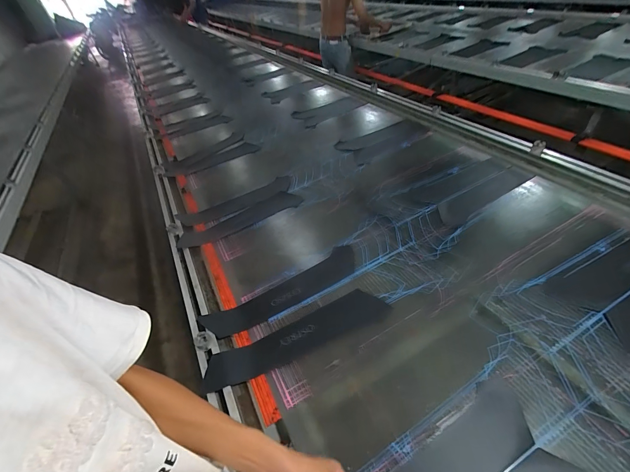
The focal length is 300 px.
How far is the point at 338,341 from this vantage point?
693 mm

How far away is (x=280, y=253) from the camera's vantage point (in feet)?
2.990

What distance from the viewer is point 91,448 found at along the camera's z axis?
245 millimetres

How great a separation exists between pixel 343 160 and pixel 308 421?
1076 millimetres

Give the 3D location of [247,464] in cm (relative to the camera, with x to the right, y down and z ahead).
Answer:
(-8.7, 29.6, 38.2)

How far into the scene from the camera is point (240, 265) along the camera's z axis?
0.897m

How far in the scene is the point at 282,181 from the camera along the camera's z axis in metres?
1.209

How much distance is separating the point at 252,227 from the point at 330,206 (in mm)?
287

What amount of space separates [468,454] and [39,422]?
0.613 m

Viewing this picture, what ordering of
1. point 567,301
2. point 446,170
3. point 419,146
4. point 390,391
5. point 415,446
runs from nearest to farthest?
1. point 415,446
2. point 390,391
3. point 567,301
4. point 446,170
5. point 419,146

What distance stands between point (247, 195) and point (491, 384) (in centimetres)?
100.6

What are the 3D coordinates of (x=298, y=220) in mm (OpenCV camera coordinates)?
(-56, -53, 1005)

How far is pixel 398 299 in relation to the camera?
30.03 inches

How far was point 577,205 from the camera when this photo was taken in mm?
959

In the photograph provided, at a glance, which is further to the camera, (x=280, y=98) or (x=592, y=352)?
(x=280, y=98)

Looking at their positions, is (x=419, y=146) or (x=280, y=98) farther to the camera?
(x=280, y=98)

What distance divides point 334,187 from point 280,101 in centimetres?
106.6

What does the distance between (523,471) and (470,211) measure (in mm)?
685

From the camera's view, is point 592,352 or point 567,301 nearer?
point 592,352

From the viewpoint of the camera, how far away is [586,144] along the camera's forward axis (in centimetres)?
185.8

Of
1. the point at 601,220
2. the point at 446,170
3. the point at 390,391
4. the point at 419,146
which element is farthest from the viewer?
the point at 419,146

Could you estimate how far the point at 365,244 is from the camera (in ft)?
2.970

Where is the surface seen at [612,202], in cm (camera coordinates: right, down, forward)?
(95.7, -10.8, 95.0)
